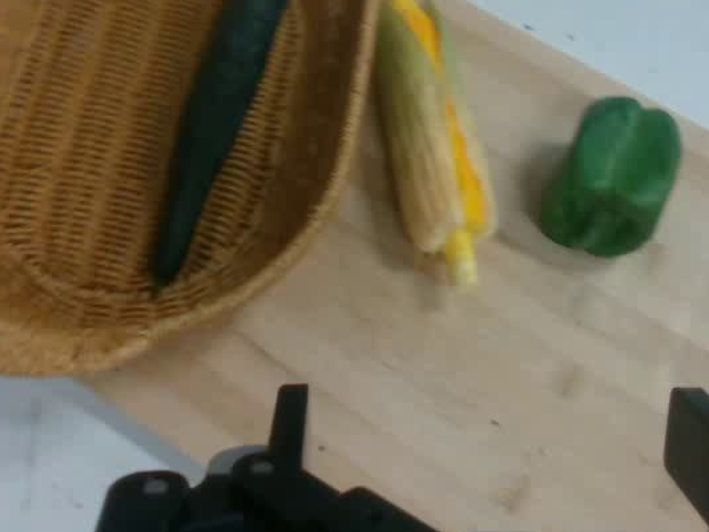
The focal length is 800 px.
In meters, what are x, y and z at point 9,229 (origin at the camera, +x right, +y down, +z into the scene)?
(-0.199, -0.021, 0.468)

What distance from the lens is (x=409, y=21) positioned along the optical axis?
1.635 feet

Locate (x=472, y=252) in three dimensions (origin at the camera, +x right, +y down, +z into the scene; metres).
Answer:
(0.068, -0.008, 0.460)

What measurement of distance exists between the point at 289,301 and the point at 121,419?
11.3 cm

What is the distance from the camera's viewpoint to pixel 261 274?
39.8 centimetres

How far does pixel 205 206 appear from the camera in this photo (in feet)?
1.566

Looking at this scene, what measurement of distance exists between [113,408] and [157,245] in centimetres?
9.5

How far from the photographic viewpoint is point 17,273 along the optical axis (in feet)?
1.503

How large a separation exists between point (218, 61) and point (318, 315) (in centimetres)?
15.4

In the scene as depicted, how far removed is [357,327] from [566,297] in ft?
0.418

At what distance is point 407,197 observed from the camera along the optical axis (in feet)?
1.528

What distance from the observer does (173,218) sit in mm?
459

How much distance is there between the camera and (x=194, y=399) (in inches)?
17.49

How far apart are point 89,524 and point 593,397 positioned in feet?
0.928

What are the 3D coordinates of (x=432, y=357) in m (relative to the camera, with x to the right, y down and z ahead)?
(0.045, 0.053, 0.465)

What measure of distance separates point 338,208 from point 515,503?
19.9 cm

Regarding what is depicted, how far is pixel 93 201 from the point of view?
47.8cm

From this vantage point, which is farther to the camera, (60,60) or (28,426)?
(60,60)

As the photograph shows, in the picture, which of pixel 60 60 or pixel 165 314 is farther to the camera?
pixel 60 60

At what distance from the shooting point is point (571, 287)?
1.597ft

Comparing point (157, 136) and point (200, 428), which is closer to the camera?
point (200, 428)
